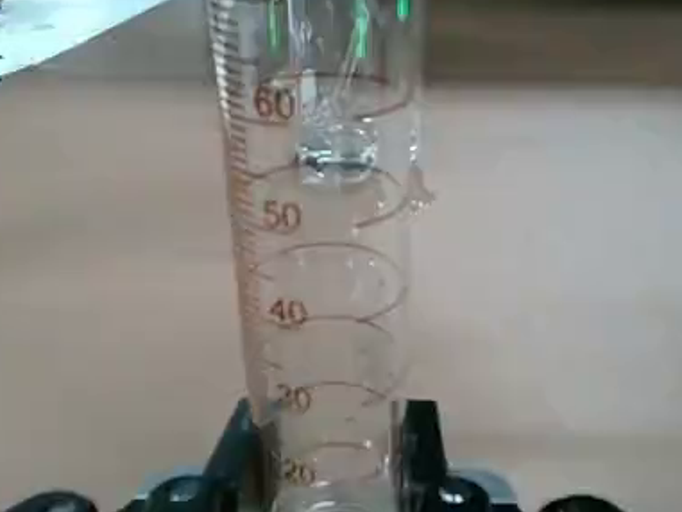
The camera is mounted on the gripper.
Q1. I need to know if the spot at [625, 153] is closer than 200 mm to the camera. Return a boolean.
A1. false

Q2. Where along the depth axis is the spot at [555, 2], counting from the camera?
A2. 1068 mm

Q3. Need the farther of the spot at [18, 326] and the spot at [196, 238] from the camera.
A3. the spot at [196, 238]

